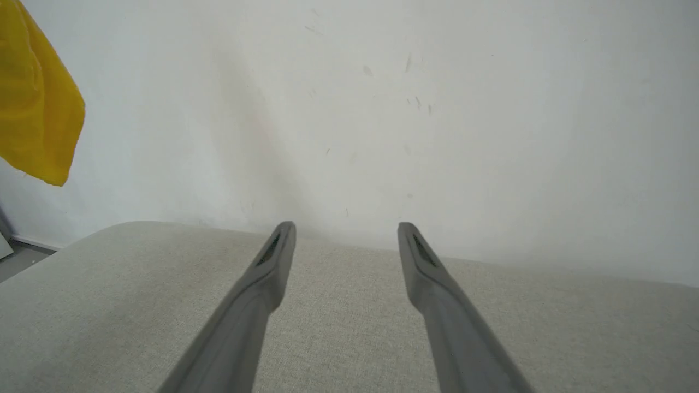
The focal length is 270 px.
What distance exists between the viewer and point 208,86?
51.8cm

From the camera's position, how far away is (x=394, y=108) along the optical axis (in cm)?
42.9

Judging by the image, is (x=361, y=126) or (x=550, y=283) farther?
(x=361, y=126)

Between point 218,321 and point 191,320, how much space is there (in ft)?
0.950

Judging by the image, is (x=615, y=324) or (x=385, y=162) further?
(x=385, y=162)

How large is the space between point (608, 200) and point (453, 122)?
0.259 m

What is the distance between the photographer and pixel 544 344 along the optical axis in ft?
0.840

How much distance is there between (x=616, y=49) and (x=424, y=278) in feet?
1.429

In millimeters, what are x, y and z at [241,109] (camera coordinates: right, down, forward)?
(-207, -166, 518)

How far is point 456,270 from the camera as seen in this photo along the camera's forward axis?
37.5cm

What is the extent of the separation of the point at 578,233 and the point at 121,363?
626mm

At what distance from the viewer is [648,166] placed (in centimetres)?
35.6

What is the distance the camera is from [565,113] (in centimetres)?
36.1

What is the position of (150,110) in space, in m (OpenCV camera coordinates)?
(-0.444, -0.191, 0.596)

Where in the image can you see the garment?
(32, 104)

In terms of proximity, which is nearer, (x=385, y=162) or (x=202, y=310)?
(x=202, y=310)

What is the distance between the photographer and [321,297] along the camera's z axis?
324mm

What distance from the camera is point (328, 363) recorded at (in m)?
0.247
